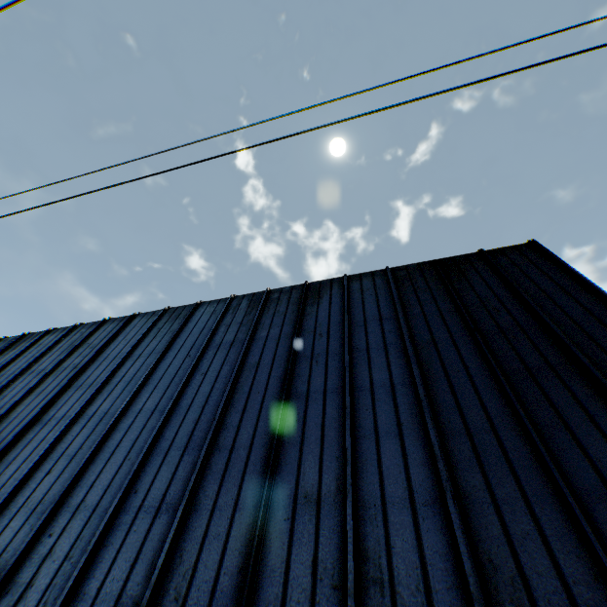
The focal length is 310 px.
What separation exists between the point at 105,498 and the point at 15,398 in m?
6.60

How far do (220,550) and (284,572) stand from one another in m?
1.08

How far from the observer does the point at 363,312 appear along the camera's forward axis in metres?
8.83

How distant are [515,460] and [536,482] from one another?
13.9 inches

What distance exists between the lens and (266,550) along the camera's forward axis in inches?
181

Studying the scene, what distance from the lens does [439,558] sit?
3.99m

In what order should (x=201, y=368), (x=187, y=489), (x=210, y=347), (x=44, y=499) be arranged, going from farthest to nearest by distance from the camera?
(x=210, y=347)
(x=201, y=368)
(x=44, y=499)
(x=187, y=489)

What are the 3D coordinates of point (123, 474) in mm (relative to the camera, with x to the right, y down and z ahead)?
(-3655, 3492, 6391)

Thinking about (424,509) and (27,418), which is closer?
(424,509)

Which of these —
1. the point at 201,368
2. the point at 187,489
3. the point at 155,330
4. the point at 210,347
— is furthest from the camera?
the point at 155,330

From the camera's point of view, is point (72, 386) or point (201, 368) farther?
point (72, 386)

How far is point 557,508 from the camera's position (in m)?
4.09

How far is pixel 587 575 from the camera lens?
11.6 feet

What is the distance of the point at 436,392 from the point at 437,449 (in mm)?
1278

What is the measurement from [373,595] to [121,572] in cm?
386

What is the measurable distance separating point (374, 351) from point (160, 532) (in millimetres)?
5340

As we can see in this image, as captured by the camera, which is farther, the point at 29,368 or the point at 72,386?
the point at 29,368

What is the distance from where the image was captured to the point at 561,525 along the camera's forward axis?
12.9 feet

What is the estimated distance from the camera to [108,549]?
5230mm

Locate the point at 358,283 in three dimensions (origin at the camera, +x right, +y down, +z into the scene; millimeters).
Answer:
(1806, -657, 10273)

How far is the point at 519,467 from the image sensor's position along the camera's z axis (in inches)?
181

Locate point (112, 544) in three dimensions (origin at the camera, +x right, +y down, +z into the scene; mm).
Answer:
(-3194, 4038, 5280)

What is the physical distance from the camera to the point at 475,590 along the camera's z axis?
11.8ft
